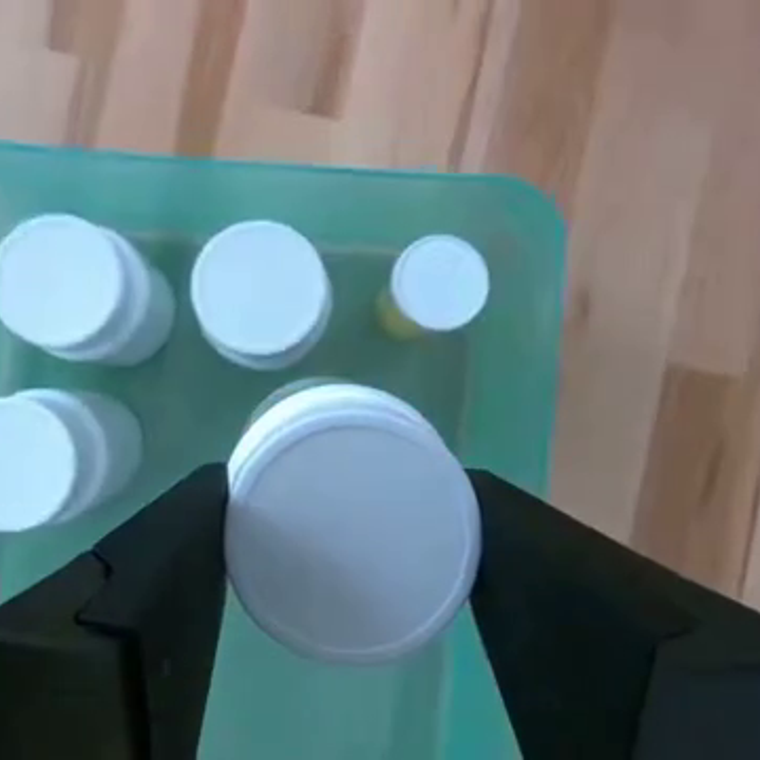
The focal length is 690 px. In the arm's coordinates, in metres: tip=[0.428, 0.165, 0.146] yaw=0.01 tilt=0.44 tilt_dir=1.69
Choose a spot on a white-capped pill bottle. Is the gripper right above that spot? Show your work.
White-capped pill bottle: pixel (351, 518)
Going straight down, the gripper lands at: (353, 506)
Gap right in the picture ≈ -0.001 m
Gap up in the picture ≈ 0.000 m
Picture right, in the arm's axes = (cos(yaw), sin(yaw)) = (cos(0.01), sin(0.01)) = (1.000, 0.010)
Picture up, in the arm's axes = (-sin(yaw), cos(yaw)) = (-0.010, 1.000)
Move = gap right × picture right + gap up × picture up = -0.001 × (1.000, 0.010) + 0.000 × (-0.010, 1.000) = (-0.001, 0.000) m
New position = tip + move = (0.428, 0.165) + (-0.001, 0.000) = (0.427, 0.165) m
Length of the move = √((-0.001)² + 0.000²) = 0.001 m
Lined up (within 0.02 m)? 0.001 < 0.02, so yes
